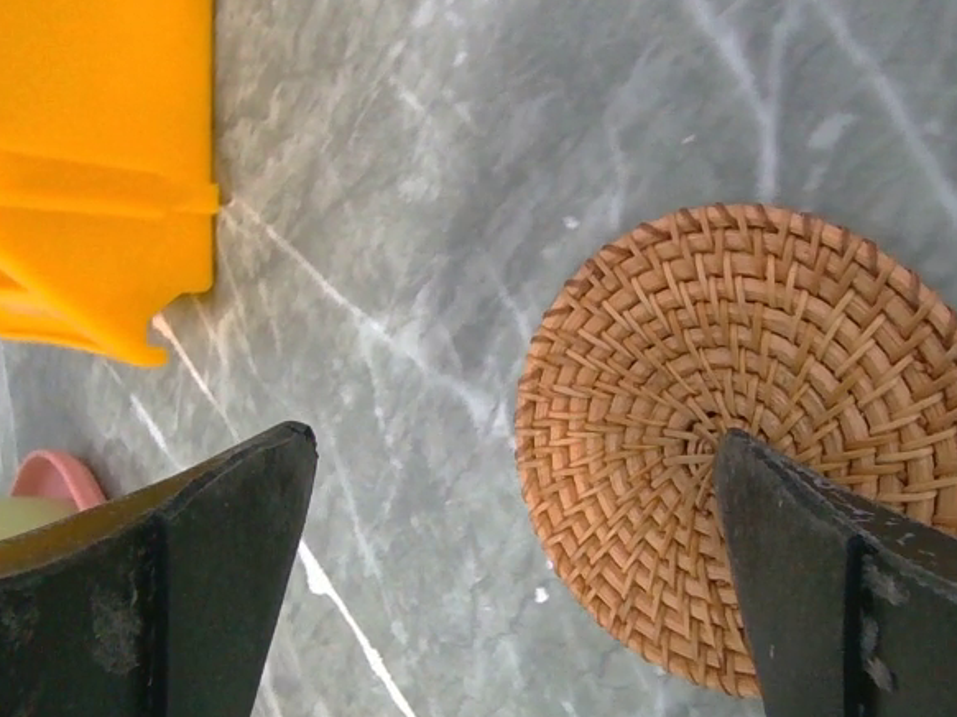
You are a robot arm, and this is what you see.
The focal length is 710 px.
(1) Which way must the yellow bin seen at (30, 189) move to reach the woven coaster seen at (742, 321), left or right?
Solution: right
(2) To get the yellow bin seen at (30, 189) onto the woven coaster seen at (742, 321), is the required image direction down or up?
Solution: down
